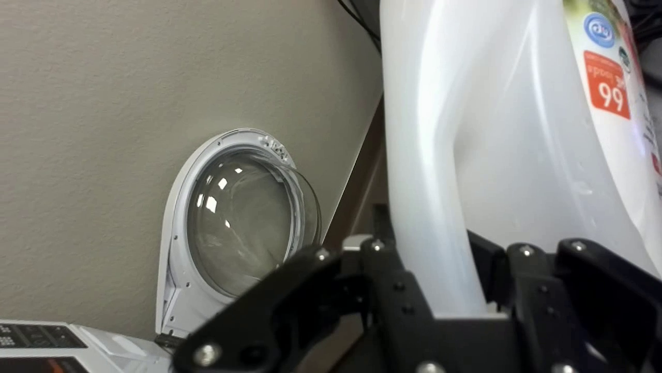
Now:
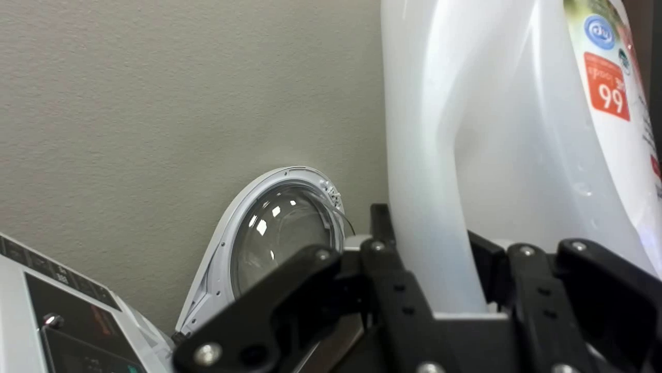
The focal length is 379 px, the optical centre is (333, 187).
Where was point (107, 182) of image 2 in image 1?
[21, 214]
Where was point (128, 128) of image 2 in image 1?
[19, 148]
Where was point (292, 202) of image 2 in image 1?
[238, 170]
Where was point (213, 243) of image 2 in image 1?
[165, 237]
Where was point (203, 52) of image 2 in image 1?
[75, 33]
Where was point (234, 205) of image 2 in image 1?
[174, 193]
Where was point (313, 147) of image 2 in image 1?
[241, 104]
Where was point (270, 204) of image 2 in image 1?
[214, 179]
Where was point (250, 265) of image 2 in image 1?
[210, 246]
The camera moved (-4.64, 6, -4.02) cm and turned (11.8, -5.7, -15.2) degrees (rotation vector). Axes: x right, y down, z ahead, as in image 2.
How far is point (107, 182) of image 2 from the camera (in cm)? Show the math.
Match in image 1: (21, 214)
Lens distortion: small
With the camera's turn undone = (21, 214) rotated by (-11.8, 5.7, 15.2) degrees = (69, 214)
Parallax in x = 69 - 107 = -38 px
Pixels from centre = 69 - 333 = -264 px
Depth = (focal length * move right - pixels from centre * move ahead) / parallax = (379 * (-4.64) - (-264) * (-4.02)) / (-38) = (-1758.56 - 1061.28) / (-38) = -2819.84 / (-38) = 74.2 cm
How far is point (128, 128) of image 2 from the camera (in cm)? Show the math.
Match in image 1: (19, 148)
Lens distortion: small
With the camera's turn undone = (19, 148) rotated by (-11.8, 5.7, 15.2) degrees = (92, 156)
Parallax in x = 92 - 128 = -36 px
Pixels from centre = 92 - 333 = -241 px
Depth = (focal length * move right - pixels from centre * move ahead) / parallax = (379 * (-4.64) - (-241) * (-4.02)) / (-36) = (-1758.56 - 968.82) / (-36) = -2727.38 / (-36) = 75.8 cm
